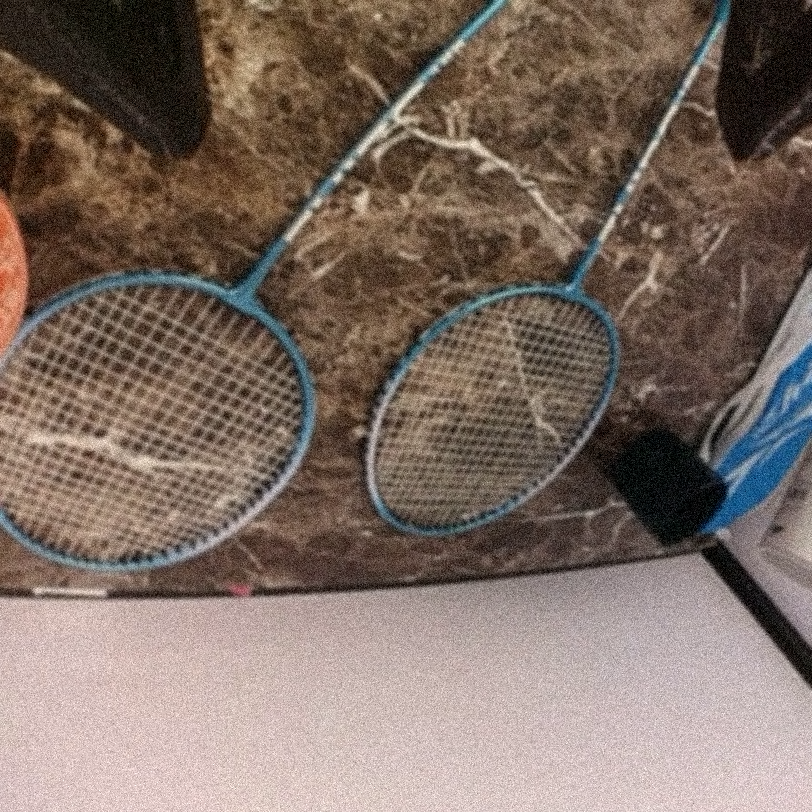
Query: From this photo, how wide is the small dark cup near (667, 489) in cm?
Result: About 8.2 cm.
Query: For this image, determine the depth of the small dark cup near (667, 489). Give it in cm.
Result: About 54.1 cm.
